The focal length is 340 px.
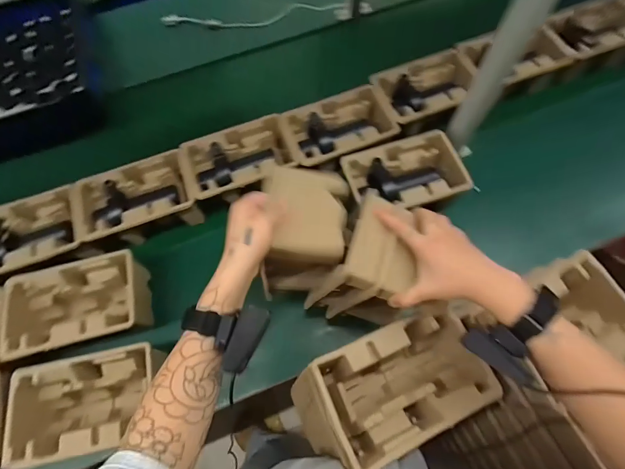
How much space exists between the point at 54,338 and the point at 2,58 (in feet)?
2.712

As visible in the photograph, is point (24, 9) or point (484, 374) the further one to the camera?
point (24, 9)

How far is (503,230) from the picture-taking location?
1141mm

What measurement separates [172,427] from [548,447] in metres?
0.472

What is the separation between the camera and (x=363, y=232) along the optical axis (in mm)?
442

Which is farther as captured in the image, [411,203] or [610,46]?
[610,46]

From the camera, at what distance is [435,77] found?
762mm

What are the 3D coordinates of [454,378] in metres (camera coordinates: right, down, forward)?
(0.204, 0.207, 0.483)

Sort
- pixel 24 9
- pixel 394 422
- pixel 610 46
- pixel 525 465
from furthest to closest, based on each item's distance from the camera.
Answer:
1. pixel 24 9
2. pixel 610 46
3. pixel 525 465
4. pixel 394 422

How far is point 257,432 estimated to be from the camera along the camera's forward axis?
1.191 m

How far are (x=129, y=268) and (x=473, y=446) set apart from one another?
2.270 ft

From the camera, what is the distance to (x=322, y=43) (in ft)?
3.365

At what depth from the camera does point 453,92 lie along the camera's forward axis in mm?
723

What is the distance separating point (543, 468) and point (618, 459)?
21.8cm

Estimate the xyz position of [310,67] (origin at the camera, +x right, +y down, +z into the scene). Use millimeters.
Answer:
(-6, -539, 1083)

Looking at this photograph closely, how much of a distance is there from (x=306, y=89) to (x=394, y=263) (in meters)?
0.886

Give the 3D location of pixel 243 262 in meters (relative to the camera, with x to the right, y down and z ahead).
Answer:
(-0.078, 0.032, 0.379)

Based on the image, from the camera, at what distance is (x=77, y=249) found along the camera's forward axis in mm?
645

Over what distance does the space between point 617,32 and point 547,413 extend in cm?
83.9

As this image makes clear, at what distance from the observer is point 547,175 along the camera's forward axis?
0.988m

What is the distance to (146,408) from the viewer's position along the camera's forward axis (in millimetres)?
318

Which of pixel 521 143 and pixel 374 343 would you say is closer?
pixel 374 343

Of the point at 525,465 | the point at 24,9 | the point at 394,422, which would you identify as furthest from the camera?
the point at 24,9
